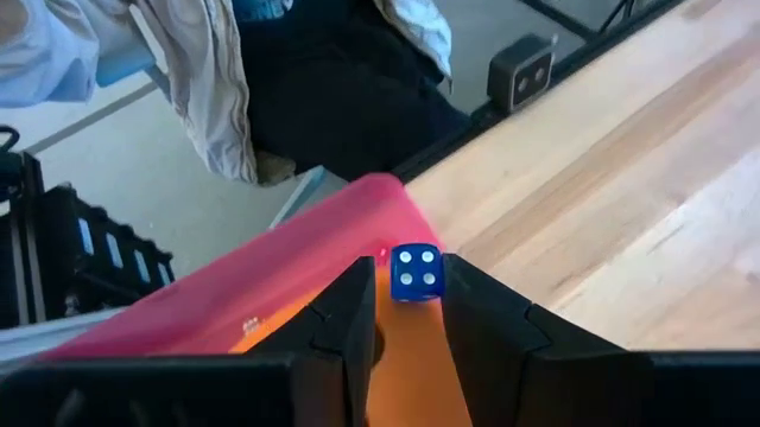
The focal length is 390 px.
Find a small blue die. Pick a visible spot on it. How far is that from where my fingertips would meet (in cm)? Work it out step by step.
Where the fingertips would meet: pixel (415, 277), depth ≈ 10.9 cm
Small blue die: pixel (418, 284), depth ≈ 10.3 cm
Ahead = object depth - fingertip depth = 10.3 - 10.9 = -0.6 cm
Right of the fingertips ≈ 0.0 cm
Down from the fingertips ≈ 0.1 cm
Total distance = sqrt(ahead^2 + right^2 + down^2) = sqrt((-0.6)^2 + 0.0^2 + 0.1^2) = 0.6 cm
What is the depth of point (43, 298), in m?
0.313
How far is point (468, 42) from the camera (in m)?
1.634
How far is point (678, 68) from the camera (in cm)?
33.7
